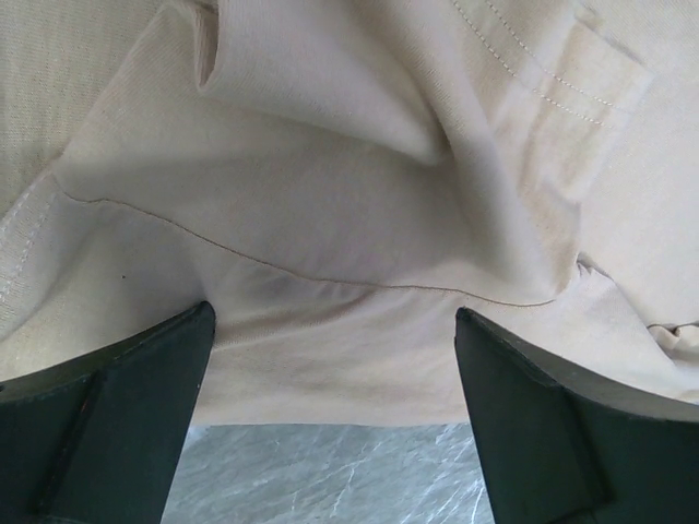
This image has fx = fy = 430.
So if I just push forward from here, do I pass within 20 mm of the tan cloth located at (341, 171)?
Nope.
what is distance of the tan cloth located at (341, 171) to the camera
Use millimetres.
143 mm.
